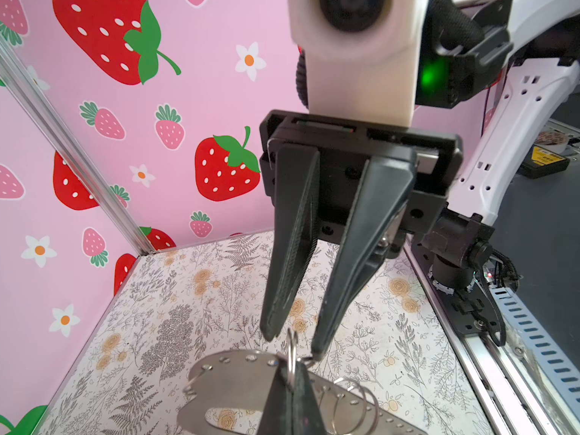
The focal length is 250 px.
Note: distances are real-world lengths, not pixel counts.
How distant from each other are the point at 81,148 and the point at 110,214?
170 millimetres

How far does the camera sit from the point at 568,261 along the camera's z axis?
1.443 feet

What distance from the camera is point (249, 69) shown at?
0.546 meters

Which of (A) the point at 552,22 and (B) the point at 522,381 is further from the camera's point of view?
(B) the point at 522,381

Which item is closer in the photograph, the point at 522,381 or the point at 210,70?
the point at 522,381

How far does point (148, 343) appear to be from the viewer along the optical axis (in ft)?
1.699

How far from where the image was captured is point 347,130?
0.127 m

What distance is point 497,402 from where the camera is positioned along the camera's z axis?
1.047ft

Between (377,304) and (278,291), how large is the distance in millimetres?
416

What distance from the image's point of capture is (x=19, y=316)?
473mm

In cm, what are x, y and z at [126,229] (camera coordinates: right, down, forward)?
(-48.3, 3.5, 75.2)

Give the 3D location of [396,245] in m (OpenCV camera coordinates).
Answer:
(0.063, 0.016, 0.149)

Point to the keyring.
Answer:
(291,363)

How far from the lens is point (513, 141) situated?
0.326 m

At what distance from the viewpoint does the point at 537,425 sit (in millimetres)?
294

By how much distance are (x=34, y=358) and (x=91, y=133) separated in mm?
464

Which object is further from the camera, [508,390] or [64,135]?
[64,135]

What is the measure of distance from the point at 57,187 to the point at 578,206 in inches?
45.09
